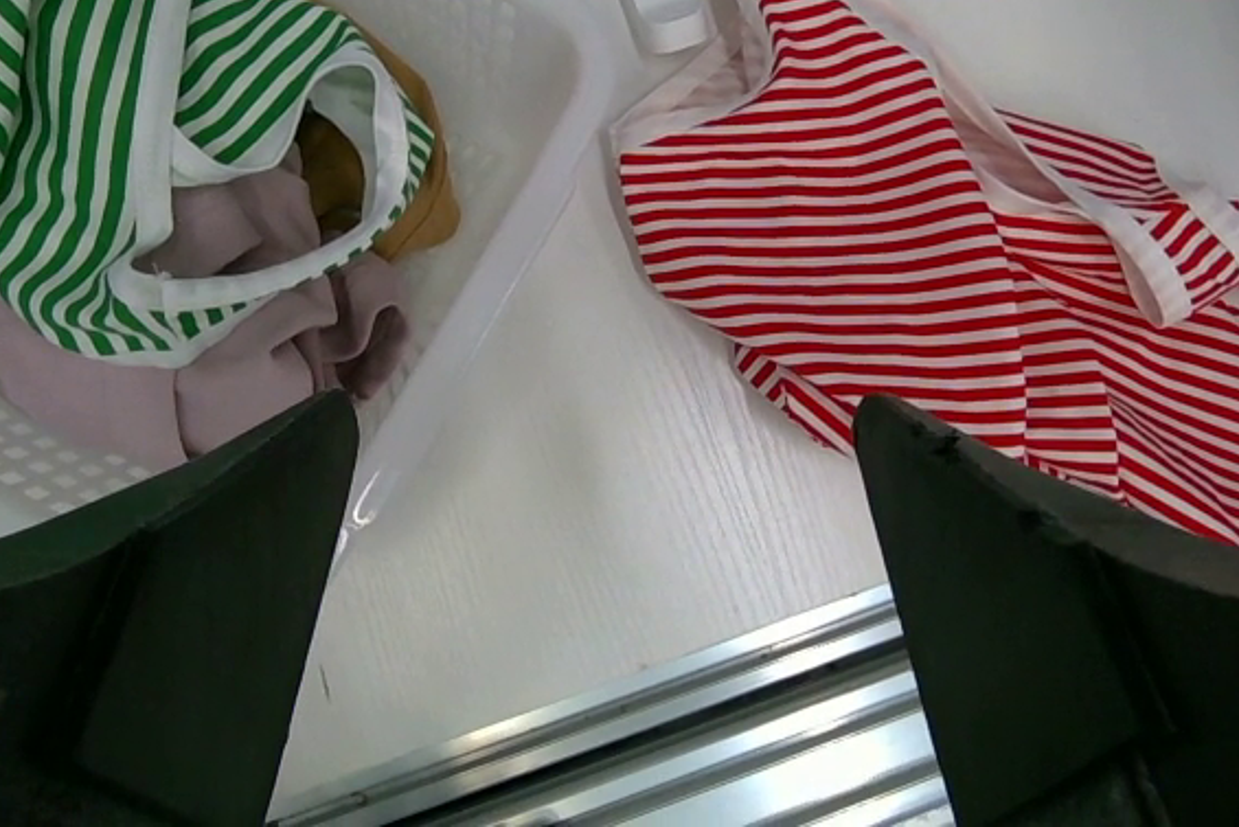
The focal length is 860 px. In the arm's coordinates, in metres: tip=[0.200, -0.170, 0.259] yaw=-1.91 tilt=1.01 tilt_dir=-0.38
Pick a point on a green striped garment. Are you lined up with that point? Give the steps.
Green striped garment: pixel (51, 60)
Spot straight below the gripper: (581, 424)
Offset right in the picture ≈ -0.176 m
Offset up in the picture ≈ 0.113 m
Picture right, in the arm's axes = (cos(yaw), sin(yaw)) = (cos(-1.91), sin(-1.91)) = (-0.333, -0.943)
Picture up, in the arm's axes = (-sin(yaw), cos(yaw)) = (0.943, -0.333)
Move = offset right * picture right + offset up * picture up = -0.176 * (-0.333, -0.943) + 0.113 * (0.943, -0.333) = (0.165, 0.128) m
Target = tip + move = (0.200, -0.170) + (0.165, 0.128) = (0.365, -0.042) m
Distance to move = sqrt(0.165^2 + 0.128^2) = 0.209 m
Lined up (within 0.02 m)? 0.209 >= 0.02, so no
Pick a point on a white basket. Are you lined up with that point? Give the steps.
White basket: pixel (553, 60)
Spot straight below the gripper: (581, 424)
Offset right in the picture ≈ -0.016 m
Offset up in the picture ≈ 0.138 m
Picture right, in the arm's axes = (cos(yaw), sin(yaw)) = (cos(-1.91), sin(-1.91)) = (-0.333, -0.943)
Picture up, in the arm's axes = (-sin(yaw), cos(yaw)) = (0.943, -0.333)
Move = offset right * picture right + offset up * picture up = -0.016 * (-0.333, -0.943) + 0.138 * (0.943, -0.333) = (0.135, -0.031) m
Target = tip + move = (0.200, -0.170) + (0.135, -0.031) = (0.335, -0.201) m
Distance to move = sqrt(0.135^2 + (-0.031)^2) = 0.139 m
Lined up (within 0.02 m)? 0.139 >= 0.02, so no
